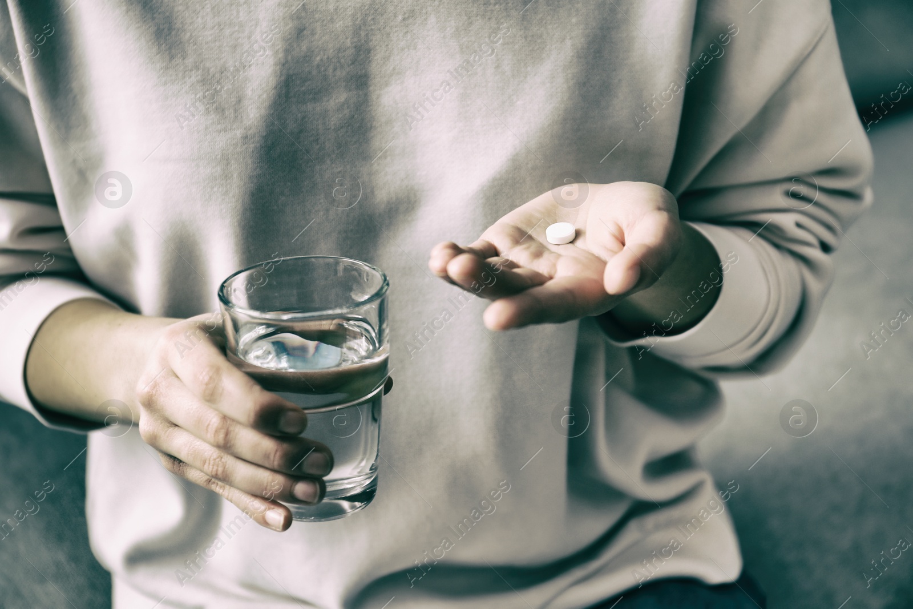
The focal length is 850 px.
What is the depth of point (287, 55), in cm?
48.9
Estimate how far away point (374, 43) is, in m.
0.495
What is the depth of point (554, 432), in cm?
55.8
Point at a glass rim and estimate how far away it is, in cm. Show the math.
Pixel: (303, 313)
Endpoints: (219, 298), (389, 284)
Size in pixels = sqrt((389 - 219)^2 + (298 - 284)^2) = 171 px
Actual size: about 7.8 cm
Distance from the camera = focal length * actual size / size in pixels = 850 * 7.8 / 171 = 38.8 cm
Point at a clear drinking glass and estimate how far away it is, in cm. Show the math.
Pixel: (318, 360)
Endpoints: (287, 257), (363, 506)
Size in pixels = sqrt((363 - 287)^2 + (506 - 257)^2) = 260 px
Actual size: about 12.4 cm
Distance from the camera = focal length * actual size / size in pixels = 850 * 12.4 / 260 = 40.5 cm
